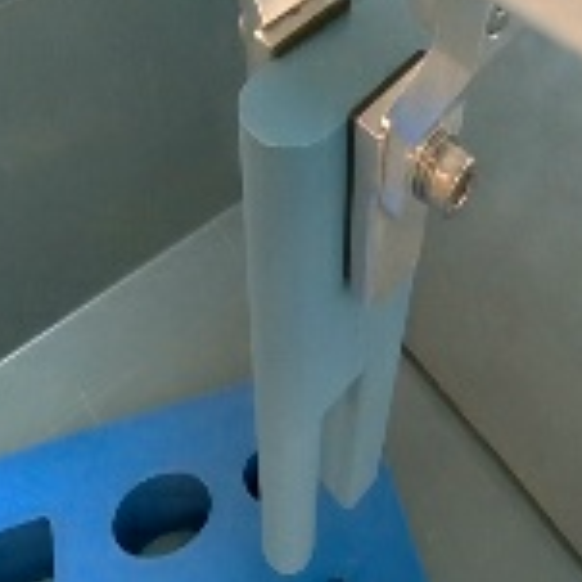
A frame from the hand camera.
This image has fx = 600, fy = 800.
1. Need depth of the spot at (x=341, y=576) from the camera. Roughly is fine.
About 27 centimetres
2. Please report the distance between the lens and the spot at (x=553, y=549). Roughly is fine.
About 33 centimetres
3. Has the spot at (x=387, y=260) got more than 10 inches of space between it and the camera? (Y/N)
N
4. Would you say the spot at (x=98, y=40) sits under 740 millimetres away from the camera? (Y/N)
Y
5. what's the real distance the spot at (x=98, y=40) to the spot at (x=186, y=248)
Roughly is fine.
About 12 centimetres
